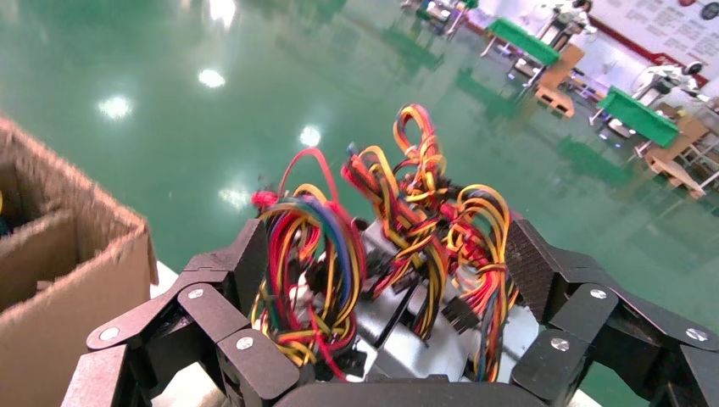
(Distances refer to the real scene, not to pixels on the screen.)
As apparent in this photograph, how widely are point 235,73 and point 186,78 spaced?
29.9 centimetres

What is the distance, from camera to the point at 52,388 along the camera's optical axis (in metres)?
0.32

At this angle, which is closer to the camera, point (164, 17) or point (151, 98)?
point (151, 98)

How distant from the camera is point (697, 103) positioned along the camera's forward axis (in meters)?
5.08

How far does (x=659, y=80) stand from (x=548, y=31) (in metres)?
1.68

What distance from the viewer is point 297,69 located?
2479 millimetres

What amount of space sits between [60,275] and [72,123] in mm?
1461

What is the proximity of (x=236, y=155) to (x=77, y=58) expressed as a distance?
0.89 m

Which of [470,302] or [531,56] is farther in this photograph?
[531,56]

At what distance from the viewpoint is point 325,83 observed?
98.23 inches

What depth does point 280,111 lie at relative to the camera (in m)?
2.07

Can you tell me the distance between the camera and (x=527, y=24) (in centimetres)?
533.3

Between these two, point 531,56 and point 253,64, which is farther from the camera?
point 531,56

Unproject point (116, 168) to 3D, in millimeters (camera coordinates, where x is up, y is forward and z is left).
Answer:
(150, 1393, 931)

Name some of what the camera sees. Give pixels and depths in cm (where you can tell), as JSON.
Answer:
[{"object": "grey casing", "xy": [407, 339], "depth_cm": 29.2}, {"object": "wire coil", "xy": [316, 253]}]

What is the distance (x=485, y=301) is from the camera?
0.30 metres

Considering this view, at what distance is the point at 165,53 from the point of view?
2.02 metres

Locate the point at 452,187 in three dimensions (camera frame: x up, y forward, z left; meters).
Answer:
(0.019, 0.347, -0.085)
